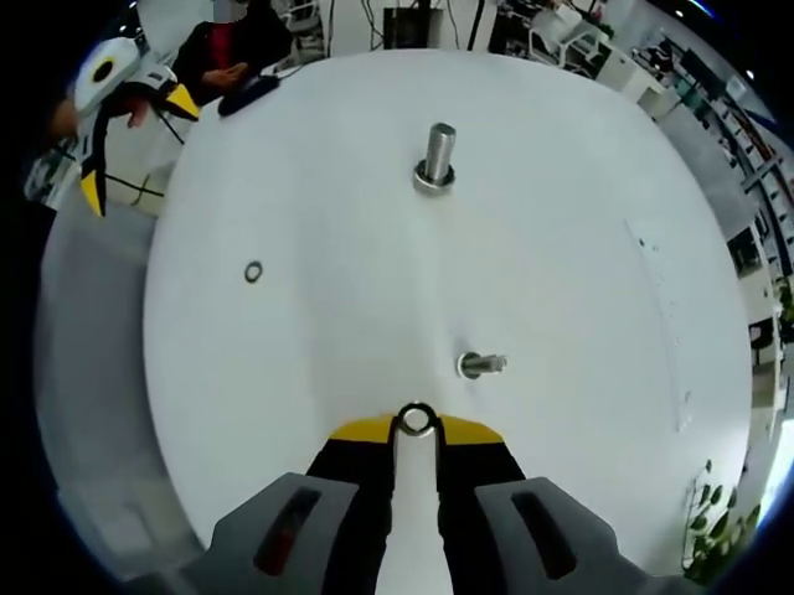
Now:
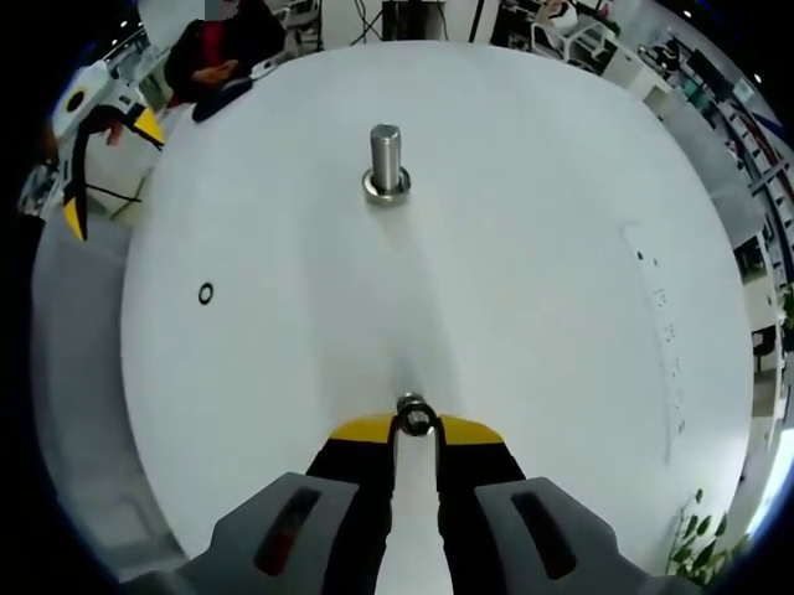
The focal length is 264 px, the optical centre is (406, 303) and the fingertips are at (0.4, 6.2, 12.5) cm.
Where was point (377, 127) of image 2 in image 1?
[437, 125]
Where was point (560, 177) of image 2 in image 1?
[571, 177]
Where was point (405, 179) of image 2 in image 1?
[450, 173]
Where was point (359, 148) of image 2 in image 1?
[398, 145]
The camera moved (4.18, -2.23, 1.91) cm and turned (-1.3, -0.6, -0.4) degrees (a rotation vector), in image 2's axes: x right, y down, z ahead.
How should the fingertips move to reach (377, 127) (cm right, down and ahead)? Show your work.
Match in image 1: (437, 125)
Lens distortion: too large to triangulate
Estimated depth: about 13.6 cm
Right of the camera: about -1.8 cm
Down from the camera: about -10.9 cm
From the fingertips = (right, down, depth) - fingertips = (-1.8, -10.9, 13.6) - (0.4, 6.2, 12.5) = (-2.2, -17.1, 1.1) cm
Would closing now pinch that exact spot? no
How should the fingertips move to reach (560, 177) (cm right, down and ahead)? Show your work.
Match in image 1: (571, 177)
Lens distortion: too large to triangulate
Estimated depth: about 21.6 cm
Right of the camera: about 15.9 cm
Down from the camera: about -13.0 cm
From the fingertips = (right, down, depth) - fingertips = (15.9, -13.0, 21.6) - (0.4, 6.2, 12.5) = (15.5, -19.2, 9.1) cm
Would closing now pinch that exact spot? no
